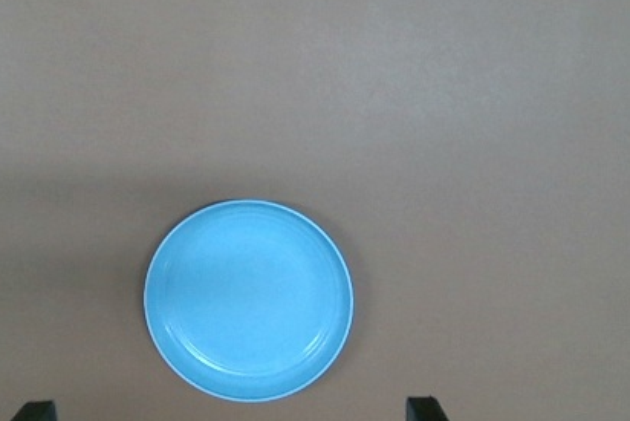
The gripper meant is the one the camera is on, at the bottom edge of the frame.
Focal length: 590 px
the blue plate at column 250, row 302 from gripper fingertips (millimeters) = 416
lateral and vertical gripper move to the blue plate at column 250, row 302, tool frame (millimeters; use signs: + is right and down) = -7, 96
